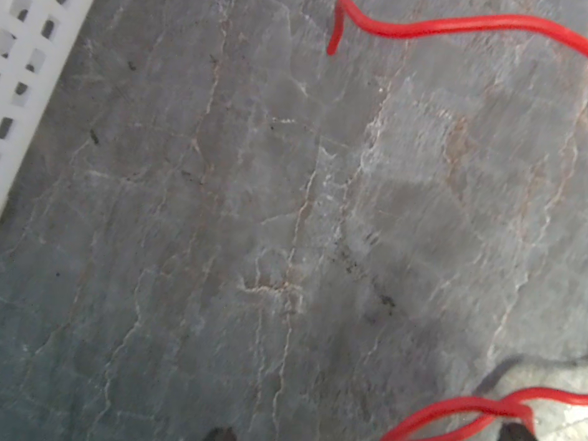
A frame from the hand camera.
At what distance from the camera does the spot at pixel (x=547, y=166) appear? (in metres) Depth: 0.119 m.
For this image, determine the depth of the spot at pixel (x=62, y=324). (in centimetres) 15.6 cm from the camera.
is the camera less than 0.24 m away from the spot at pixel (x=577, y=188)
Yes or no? Yes.
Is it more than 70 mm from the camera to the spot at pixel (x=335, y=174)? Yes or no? Yes.
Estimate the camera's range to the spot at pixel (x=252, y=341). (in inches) Somewhere near 5.5 in.
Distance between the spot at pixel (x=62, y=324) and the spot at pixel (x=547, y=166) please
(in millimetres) Roughly 166 mm.
